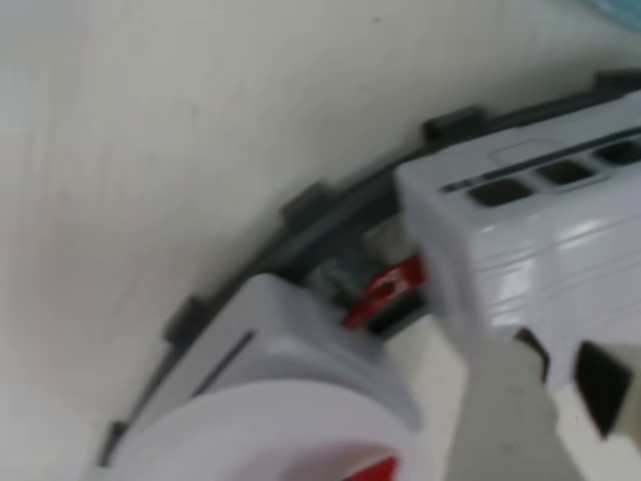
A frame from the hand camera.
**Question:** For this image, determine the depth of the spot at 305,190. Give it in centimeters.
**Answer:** Approximately 20.1 centimeters.

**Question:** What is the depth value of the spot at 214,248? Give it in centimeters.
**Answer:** That's 20.2 centimeters.

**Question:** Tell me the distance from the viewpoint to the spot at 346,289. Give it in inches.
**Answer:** The spot at 346,289 sits about 7.8 inches away.

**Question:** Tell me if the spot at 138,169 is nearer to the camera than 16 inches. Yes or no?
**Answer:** Yes.

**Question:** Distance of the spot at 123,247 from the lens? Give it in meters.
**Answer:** I'd estimate 0.193 meters.

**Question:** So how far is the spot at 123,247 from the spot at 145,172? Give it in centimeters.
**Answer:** Around 2.4 centimeters.

